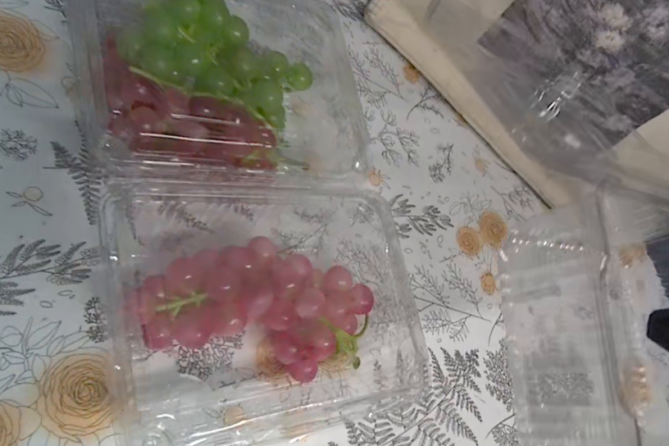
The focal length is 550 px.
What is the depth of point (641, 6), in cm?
41.0
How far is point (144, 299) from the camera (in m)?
0.297
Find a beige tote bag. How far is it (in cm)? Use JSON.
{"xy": [622, 20], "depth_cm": 42.5}
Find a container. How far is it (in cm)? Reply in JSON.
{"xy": [212, 399], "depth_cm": 31.3}
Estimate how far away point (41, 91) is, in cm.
31.8
